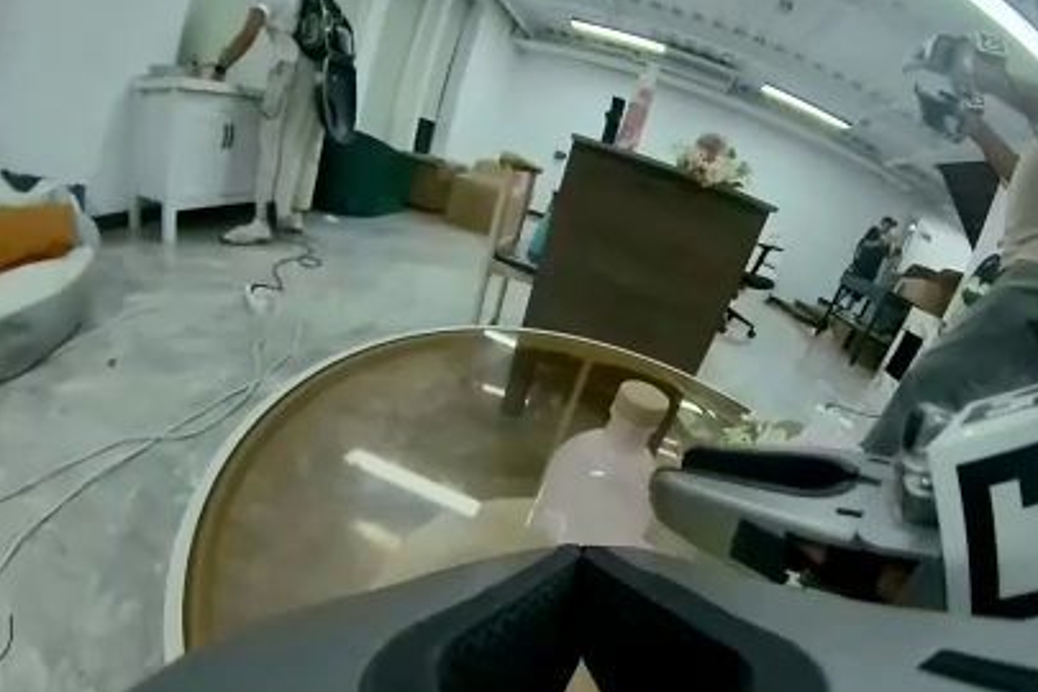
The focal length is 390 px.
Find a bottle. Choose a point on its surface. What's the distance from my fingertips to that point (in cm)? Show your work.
Where the fingertips would meet: at (603, 534), depth ≈ 11.0 cm
Bottle: at (593, 472), depth ≈ 22.7 cm
Ahead = object depth − fingertip depth = 22.7 − 11.0 = 11.7 cm
Right of the fingertips ≈ 0.2 cm
Down from the fingertips ≈ 1.7 cm
Straight-line distance = √(ahead² + right² + down²) = √(11.7² + 0.2² + 1.7²) = 11.8 cm
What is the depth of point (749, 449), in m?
0.200
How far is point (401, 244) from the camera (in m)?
2.346
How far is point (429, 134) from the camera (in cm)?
409.8
